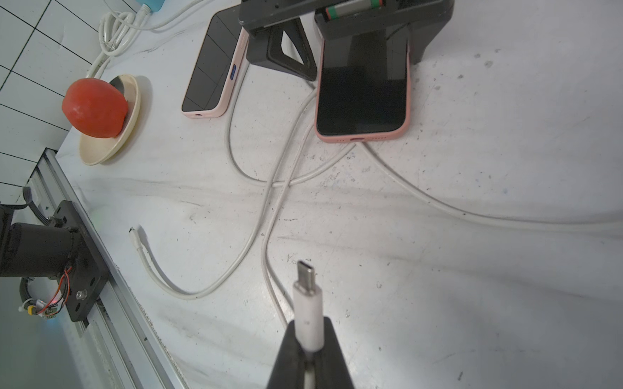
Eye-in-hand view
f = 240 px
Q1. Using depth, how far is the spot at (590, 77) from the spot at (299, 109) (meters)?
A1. around 0.203 m

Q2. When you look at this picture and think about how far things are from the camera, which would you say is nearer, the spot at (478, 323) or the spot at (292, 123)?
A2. the spot at (478, 323)

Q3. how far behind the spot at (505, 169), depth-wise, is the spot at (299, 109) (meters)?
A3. around 0.079 m

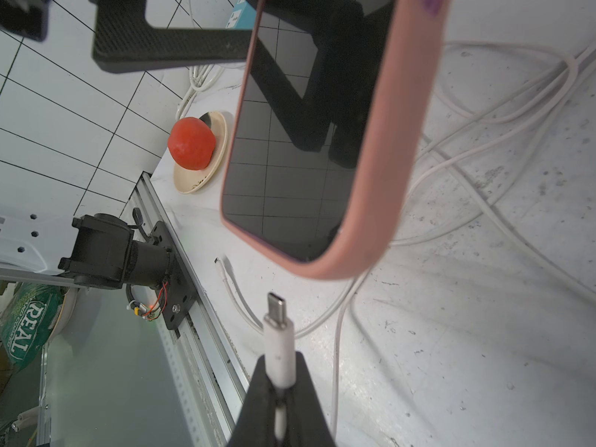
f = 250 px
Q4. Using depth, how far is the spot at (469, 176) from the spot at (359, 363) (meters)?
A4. around 0.166 m

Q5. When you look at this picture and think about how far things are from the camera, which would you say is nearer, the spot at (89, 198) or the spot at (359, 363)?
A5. the spot at (359, 363)

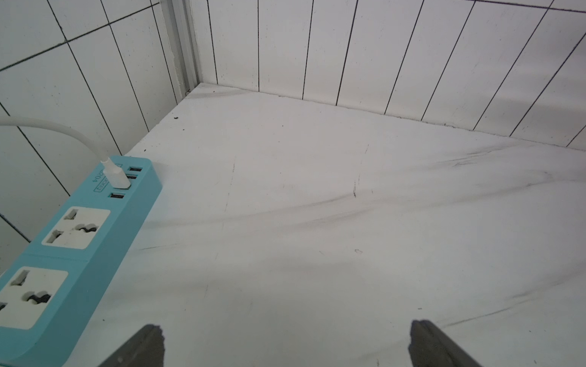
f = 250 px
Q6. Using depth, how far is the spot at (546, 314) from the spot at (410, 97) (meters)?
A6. around 0.290 m

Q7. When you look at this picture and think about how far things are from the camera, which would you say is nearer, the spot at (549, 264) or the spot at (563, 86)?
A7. the spot at (549, 264)

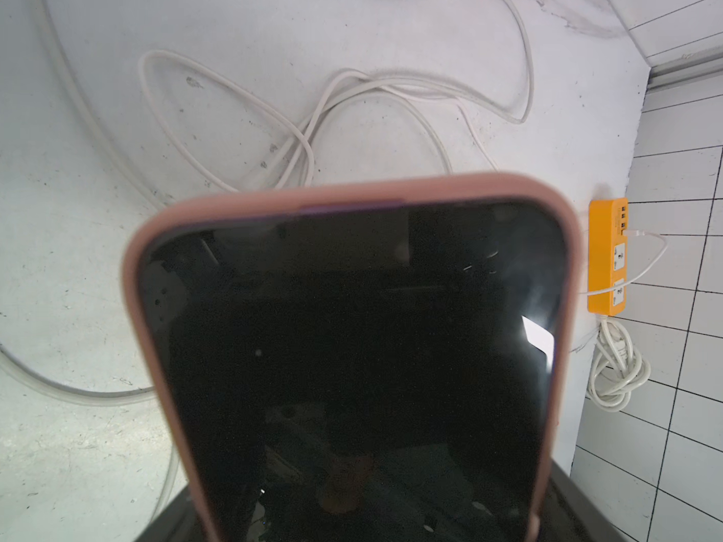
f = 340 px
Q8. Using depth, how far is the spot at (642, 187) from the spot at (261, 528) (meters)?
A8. around 0.731 m

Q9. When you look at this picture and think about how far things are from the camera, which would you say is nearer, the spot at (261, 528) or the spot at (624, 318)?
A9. the spot at (261, 528)

